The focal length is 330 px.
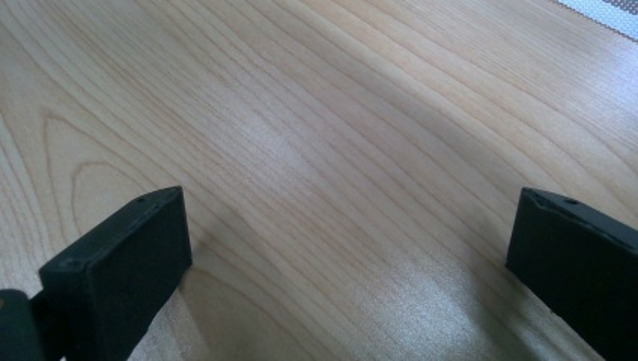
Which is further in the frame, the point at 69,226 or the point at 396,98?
the point at 396,98

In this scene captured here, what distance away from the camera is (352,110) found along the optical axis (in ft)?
0.40

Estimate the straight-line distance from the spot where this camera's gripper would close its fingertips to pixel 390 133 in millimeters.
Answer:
29

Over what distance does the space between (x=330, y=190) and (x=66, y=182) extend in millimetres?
88

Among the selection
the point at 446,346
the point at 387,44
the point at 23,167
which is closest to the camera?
the point at 446,346

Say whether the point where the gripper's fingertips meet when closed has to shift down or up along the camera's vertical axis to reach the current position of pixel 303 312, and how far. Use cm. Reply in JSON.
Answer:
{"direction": "down", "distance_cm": 3.0}

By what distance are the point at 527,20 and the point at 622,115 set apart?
0.181 feet

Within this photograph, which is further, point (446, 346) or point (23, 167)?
point (23, 167)

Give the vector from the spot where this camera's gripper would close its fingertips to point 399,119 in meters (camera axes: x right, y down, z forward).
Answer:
(0.021, -0.029, 0.006)

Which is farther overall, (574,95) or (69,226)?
(574,95)

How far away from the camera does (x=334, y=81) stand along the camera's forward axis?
127 mm

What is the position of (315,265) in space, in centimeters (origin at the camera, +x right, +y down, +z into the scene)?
(-0.1, 2.5, 9.7)

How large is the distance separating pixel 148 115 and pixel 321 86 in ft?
0.21

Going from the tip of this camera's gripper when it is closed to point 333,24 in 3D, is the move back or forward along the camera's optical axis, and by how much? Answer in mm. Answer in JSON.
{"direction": "forward", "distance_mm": 29}

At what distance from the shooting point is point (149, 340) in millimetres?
88

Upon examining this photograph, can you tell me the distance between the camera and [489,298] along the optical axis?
0.09 meters

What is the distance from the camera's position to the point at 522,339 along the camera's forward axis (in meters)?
0.09

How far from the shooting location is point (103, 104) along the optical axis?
123mm

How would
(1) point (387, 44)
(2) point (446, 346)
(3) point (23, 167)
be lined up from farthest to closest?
(1) point (387, 44) > (3) point (23, 167) > (2) point (446, 346)

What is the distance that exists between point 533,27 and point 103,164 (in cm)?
17.9

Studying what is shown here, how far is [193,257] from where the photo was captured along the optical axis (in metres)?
0.10

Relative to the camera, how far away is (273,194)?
10.7 centimetres

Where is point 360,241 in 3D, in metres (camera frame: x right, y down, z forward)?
(0.013, 0.019, 0.099)

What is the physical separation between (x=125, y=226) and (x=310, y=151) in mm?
64

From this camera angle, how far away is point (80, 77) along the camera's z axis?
0.422 feet

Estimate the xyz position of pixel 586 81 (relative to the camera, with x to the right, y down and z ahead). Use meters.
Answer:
(0.104, -0.038, 0.126)

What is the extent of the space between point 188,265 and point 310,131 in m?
0.06
